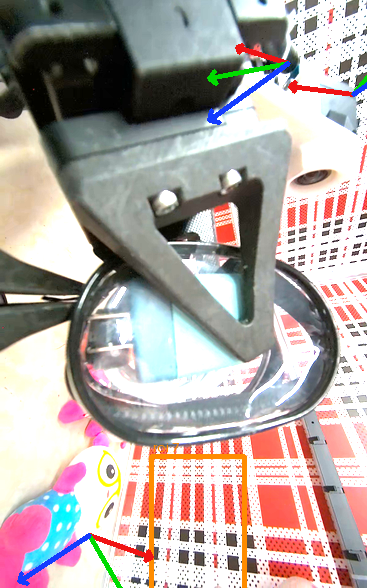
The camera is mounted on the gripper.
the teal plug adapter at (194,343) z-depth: 8.3 centimeters
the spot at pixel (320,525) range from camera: 41.0 centimeters
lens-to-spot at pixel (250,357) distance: 8.2 centimeters
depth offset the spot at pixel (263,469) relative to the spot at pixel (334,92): 38.7 centimeters
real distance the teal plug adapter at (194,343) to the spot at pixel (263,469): 60.2 centimeters
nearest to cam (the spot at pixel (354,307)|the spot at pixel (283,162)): the spot at pixel (283,162)
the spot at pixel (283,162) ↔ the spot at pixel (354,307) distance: 82.5 centimeters
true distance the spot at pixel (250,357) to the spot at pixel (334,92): 14.7 centimeters
